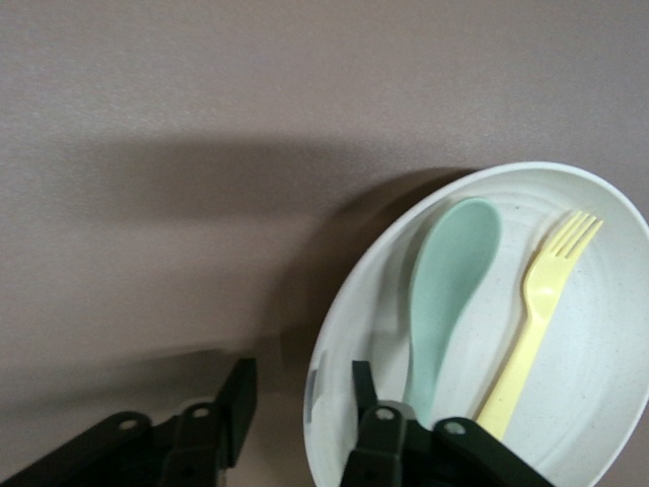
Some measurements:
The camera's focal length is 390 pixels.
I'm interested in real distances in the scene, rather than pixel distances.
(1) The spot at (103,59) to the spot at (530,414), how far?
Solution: about 26.7 centimetres
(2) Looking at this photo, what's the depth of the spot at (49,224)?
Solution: about 13.8 centimetres
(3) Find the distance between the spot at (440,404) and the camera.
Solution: about 20.3 centimetres
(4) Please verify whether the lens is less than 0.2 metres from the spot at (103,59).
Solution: yep
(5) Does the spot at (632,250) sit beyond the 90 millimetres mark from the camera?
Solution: yep
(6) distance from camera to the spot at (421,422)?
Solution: about 18.5 centimetres
